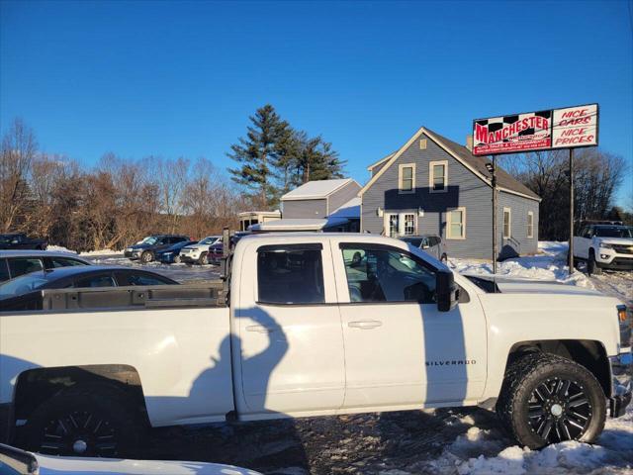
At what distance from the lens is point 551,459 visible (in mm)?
3504

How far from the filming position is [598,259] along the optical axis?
53.2 ft

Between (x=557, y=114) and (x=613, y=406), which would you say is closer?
(x=613, y=406)

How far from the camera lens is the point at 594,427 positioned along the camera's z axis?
3.79 metres

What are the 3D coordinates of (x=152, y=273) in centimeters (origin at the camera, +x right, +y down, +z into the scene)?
(-233, 51, 627)

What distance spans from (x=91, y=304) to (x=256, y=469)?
6.73ft

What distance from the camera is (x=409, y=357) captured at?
3621mm

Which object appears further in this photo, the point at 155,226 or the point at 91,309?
the point at 155,226

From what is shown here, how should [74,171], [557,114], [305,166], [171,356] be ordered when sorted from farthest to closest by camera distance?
[305,166] > [74,171] > [557,114] > [171,356]

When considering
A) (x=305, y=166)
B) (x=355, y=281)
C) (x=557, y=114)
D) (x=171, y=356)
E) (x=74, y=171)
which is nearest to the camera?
(x=171, y=356)

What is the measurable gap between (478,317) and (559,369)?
803 millimetres

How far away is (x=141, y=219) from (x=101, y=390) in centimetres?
3997

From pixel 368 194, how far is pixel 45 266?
2373 centimetres

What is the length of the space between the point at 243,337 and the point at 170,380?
62 cm

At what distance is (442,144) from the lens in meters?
26.6

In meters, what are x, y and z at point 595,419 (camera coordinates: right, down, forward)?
(2.40, 1.56, 3.78)

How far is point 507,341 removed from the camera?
12.3 feet

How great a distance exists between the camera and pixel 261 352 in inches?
135

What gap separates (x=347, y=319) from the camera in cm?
356

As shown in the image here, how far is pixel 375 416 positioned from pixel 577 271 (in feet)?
51.4

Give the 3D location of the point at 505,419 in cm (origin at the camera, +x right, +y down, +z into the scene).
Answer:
(161, 155, 375)

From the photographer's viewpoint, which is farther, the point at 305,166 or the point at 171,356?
the point at 305,166

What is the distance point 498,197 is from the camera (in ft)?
85.8
